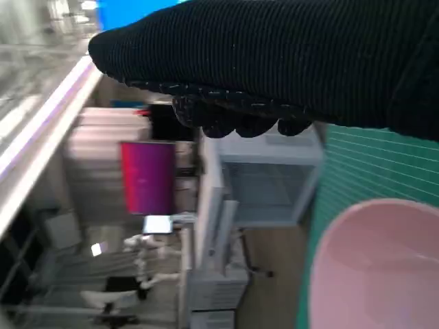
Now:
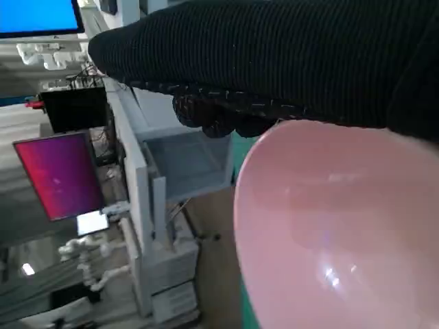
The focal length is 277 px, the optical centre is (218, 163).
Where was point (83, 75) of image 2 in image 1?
hidden
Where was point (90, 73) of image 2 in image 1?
hidden
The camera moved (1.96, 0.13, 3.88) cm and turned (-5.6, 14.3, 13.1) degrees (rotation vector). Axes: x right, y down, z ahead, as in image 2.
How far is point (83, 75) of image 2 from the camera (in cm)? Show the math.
Match in image 1: hidden, so can't triangulate
Depth ≈ 123.4 cm
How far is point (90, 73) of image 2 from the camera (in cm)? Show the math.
Match in image 1: hidden, so can't triangulate
Depth ≈ 123.0 cm
